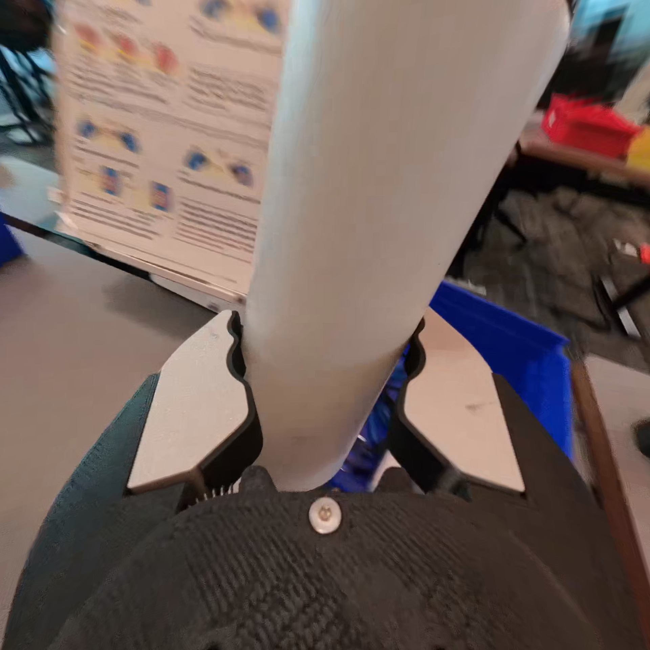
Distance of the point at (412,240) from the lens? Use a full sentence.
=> The camera's distance to the point at (412,240) comes out to 7.1 cm.
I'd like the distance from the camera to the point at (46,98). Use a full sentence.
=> The point at (46,98) lies at roughly 255.1 cm from the camera.
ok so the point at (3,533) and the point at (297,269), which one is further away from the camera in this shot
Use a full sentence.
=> Between the point at (3,533) and the point at (297,269), the one lying at greater depth is the point at (3,533).
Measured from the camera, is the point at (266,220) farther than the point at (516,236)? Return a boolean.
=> false
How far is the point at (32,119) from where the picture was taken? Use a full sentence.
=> The point at (32,119) has a depth from the camera of 234.9 cm.
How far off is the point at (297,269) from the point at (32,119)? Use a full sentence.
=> As the crow flies, the point at (32,119) to the point at (297,269) is 381.3 cm.
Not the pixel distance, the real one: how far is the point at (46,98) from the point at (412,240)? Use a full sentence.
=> Between the point at (46,98) and the point at (412,240), the distance is 418.0 cm.
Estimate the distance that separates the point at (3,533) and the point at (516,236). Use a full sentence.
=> The 3D distance between the point at (3,533) and the point at (516,236) comes to 281.3 cm.
